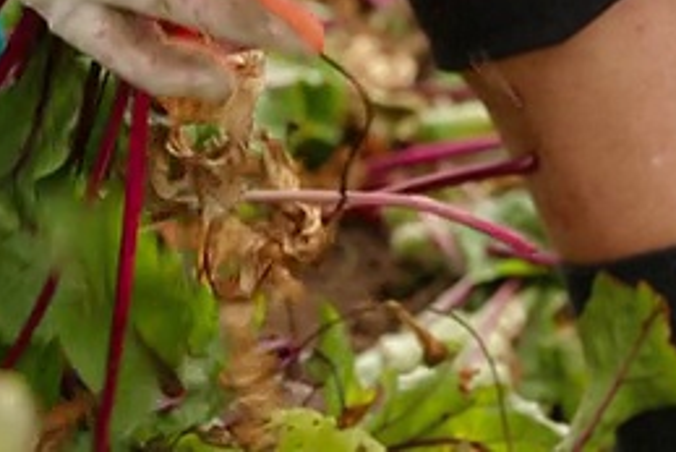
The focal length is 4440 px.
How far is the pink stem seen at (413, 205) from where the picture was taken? 1.78 metres
